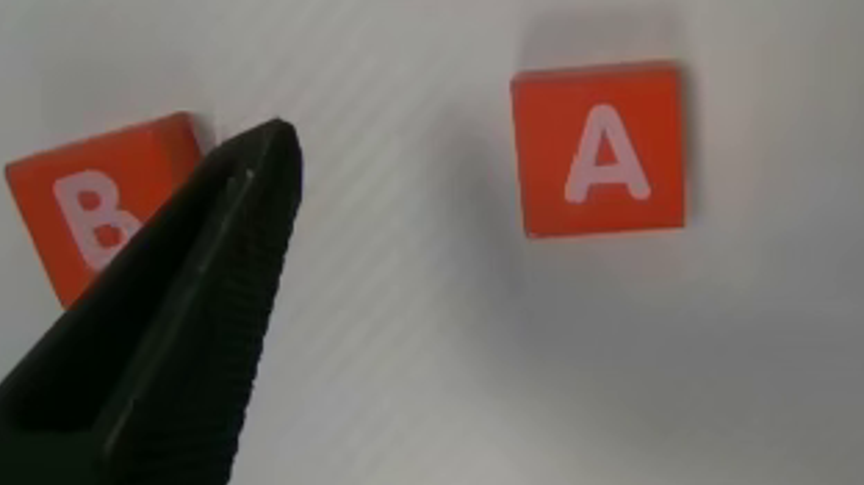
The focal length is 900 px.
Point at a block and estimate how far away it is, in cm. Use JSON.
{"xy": [599, 151], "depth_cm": 16.0}
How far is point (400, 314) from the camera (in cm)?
18.3
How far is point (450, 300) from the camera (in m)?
0.182
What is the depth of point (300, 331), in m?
0.184
